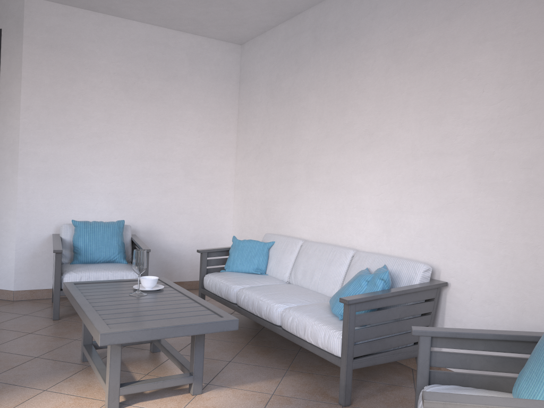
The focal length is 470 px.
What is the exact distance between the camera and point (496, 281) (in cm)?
271

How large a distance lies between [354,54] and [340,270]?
1.75m

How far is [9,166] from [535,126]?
14.4ft

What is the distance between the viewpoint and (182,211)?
5338 millimetres

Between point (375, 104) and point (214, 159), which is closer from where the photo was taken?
point (375, 104)

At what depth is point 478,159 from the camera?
2.83 metres

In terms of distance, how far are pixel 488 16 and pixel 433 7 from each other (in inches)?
18.1

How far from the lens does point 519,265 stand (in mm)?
2595

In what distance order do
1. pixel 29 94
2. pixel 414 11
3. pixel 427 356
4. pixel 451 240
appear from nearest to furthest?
pixel 427 356 → pixel 451 240 → pixel 414 11 → pixel 29 94

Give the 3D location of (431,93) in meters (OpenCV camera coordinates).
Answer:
(1.07, -0.74, 3.16)

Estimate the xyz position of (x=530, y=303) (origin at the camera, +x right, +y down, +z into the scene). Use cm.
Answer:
(139, 53, 254)

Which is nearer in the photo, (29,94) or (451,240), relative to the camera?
(451,240)

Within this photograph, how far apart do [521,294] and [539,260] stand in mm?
217

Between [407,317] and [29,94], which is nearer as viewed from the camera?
[407,317]

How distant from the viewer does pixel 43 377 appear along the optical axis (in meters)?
2.78

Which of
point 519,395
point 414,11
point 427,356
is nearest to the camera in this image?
point 519,395

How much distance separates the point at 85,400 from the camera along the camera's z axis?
2.51m

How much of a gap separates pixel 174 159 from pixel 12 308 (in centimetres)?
216

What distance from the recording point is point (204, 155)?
5442mm

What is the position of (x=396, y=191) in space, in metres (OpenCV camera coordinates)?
(0.90, -0.09, 3.40)

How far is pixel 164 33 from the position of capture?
5.14 m

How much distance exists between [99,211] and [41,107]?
1151mm

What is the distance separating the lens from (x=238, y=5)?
4425mm
